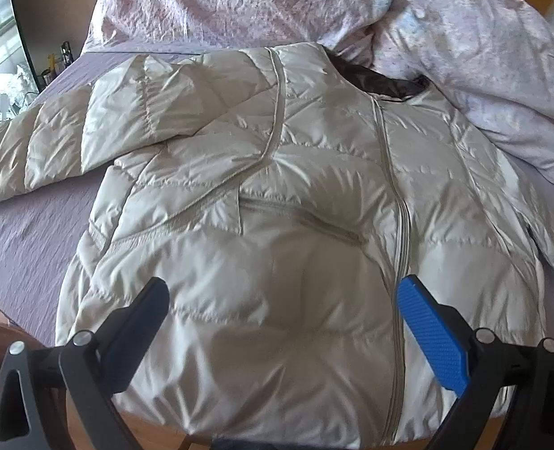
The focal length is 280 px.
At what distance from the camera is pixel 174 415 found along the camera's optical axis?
5.19 inches

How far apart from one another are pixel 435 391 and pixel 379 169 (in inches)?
9.53

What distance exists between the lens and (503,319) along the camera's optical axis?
20.3 centimetres

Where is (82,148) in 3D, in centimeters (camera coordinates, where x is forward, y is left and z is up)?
(24.9, 22.4, 8.1)

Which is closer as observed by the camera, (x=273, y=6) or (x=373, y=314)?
(x=373, y=314)

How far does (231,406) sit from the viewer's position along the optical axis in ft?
0.456

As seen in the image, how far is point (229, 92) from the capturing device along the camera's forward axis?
12.46 inches

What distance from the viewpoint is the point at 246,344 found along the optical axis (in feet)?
0.545

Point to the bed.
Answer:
(18, 233)

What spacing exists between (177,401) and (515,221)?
1.420 feet

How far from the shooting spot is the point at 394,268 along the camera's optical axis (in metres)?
0.235

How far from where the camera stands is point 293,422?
0.145m

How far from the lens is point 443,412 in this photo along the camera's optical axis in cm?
16.2

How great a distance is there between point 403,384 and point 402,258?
0.116 metres

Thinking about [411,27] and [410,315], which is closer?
[410,315]

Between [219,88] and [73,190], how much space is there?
220 millimetres

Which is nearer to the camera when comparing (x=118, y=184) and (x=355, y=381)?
(x=355, y=381)

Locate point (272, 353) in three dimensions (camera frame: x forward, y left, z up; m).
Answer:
(0.170, 0.003, -0.086)

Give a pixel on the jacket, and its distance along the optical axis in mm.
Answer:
(286, 225), 214 mm
